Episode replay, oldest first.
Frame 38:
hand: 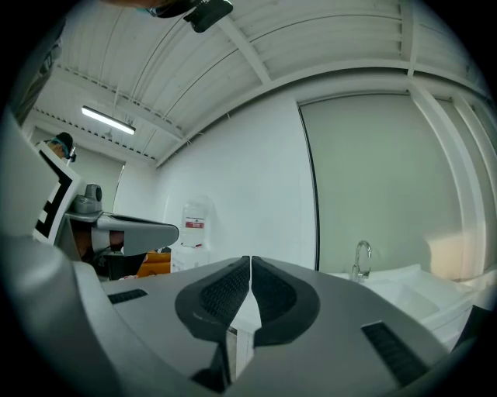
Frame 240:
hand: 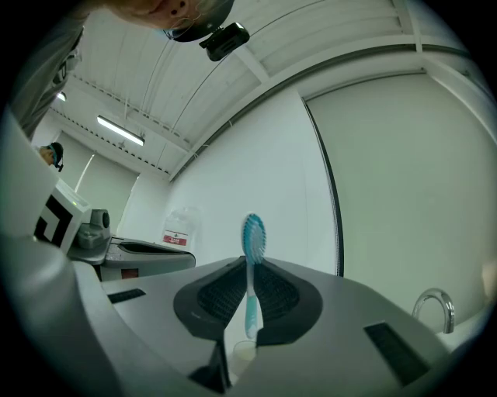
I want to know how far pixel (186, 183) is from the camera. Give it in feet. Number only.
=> 6.2
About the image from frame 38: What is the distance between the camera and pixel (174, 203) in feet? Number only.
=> 5.9
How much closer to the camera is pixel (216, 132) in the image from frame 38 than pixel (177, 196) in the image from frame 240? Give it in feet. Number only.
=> 1.3
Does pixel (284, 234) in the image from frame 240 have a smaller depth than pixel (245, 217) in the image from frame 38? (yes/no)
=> Yes.
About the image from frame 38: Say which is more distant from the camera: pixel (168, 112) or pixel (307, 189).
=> pixel (168, 112)
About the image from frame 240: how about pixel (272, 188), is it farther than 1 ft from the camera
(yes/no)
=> Yes.
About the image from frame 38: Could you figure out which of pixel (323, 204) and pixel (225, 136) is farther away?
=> pixel (225, 136)
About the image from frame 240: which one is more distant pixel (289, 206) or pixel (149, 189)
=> pixel (149, 189)
